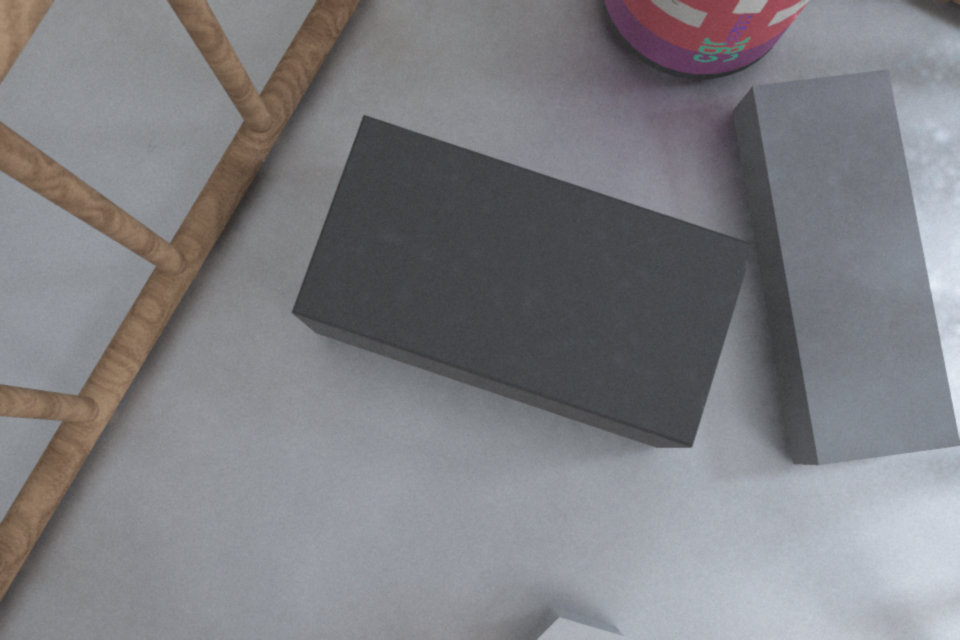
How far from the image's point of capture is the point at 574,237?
0.257m

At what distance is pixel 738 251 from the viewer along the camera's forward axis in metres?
0.257

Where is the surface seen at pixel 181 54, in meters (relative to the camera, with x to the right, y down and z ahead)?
(-0.092, -0.082, 0.309)

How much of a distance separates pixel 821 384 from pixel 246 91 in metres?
0.175

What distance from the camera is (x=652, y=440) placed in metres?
0.272

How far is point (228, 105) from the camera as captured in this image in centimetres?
30.7

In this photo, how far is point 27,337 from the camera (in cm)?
29.6

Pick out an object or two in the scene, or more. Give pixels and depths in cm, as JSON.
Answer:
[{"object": "block", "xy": [843, 270], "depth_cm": 28.3}]

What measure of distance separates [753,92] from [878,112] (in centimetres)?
3.6

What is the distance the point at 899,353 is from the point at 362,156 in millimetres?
157

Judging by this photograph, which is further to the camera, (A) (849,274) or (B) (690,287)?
(A) (849,274)

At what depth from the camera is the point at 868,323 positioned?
0.281 metres

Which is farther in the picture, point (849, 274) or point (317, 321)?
point (849, 274)

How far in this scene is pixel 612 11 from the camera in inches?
11.76

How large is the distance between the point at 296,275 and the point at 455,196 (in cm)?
6.8

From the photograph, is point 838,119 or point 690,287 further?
point 838,119

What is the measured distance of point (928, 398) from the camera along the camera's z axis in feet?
0.914

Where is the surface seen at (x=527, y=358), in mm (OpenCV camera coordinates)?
(12, 10, 252)
